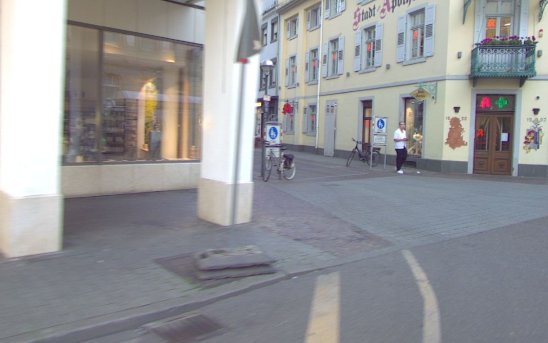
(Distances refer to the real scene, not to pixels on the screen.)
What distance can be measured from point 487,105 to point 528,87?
3132 mm

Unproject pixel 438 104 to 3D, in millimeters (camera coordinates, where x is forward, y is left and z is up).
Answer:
(19702, -7014, 2779)

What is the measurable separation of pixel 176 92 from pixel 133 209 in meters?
4.57

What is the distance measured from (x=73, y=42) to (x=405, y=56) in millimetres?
15439

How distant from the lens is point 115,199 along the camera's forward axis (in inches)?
340

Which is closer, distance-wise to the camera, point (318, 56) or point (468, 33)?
point (468, 33)

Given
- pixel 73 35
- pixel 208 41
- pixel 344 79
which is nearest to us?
pixel 208 41

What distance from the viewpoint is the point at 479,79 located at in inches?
704

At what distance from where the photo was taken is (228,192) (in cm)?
678

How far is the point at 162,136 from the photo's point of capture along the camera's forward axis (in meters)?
11.5

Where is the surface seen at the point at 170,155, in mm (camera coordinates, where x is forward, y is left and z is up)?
(11536, 2734, 395)

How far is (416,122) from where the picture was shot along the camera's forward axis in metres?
21.1

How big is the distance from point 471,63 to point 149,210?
15057 mm

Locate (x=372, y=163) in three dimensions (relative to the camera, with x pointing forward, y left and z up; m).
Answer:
(19.93, -4.24, 0.35)

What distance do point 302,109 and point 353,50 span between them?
23.3 ft

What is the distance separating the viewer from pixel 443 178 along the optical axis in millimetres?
15640

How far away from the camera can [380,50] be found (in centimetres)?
2202

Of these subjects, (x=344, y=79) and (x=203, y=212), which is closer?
(x=203, y=212)

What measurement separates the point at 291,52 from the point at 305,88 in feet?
12.0

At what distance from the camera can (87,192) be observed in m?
8.67

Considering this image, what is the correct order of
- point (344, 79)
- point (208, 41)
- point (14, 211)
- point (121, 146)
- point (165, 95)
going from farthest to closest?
point (344, 79) → point (121, 146) → point (165, 95) → point (208, 41) → point (14, 211)

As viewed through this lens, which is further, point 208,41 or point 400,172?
point 400,172

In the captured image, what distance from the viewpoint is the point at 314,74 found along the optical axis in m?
30.0
